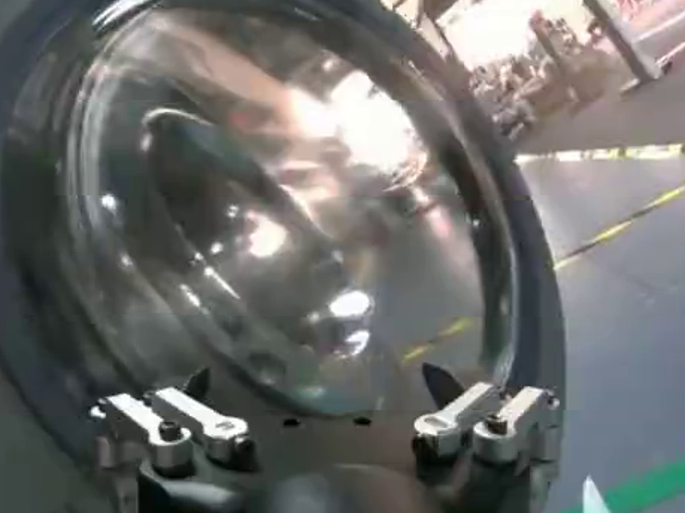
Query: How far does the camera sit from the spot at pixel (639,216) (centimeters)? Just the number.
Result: 158
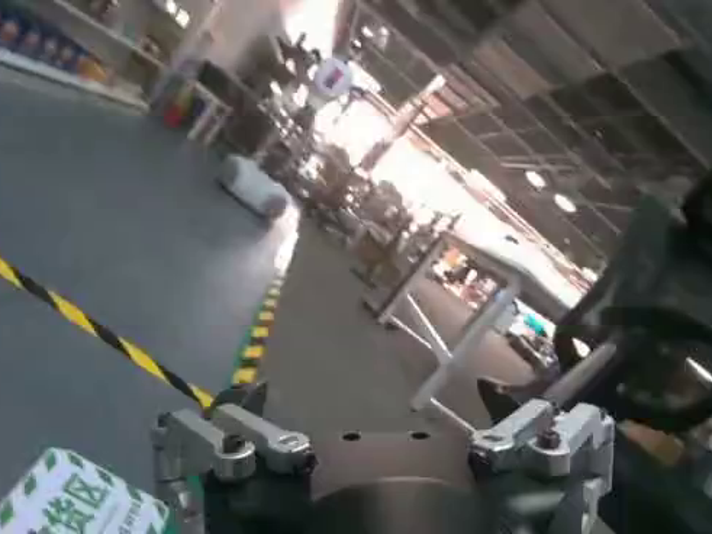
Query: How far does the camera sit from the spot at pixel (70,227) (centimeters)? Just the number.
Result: 138
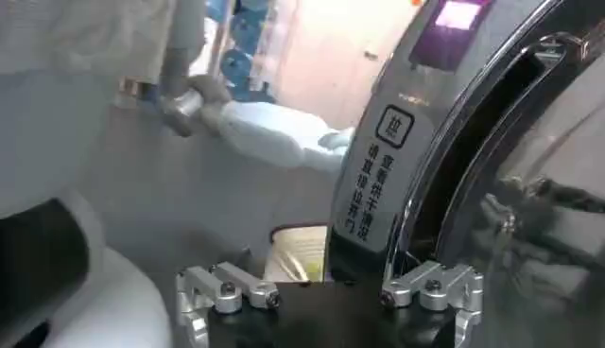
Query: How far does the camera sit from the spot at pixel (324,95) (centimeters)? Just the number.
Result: 349
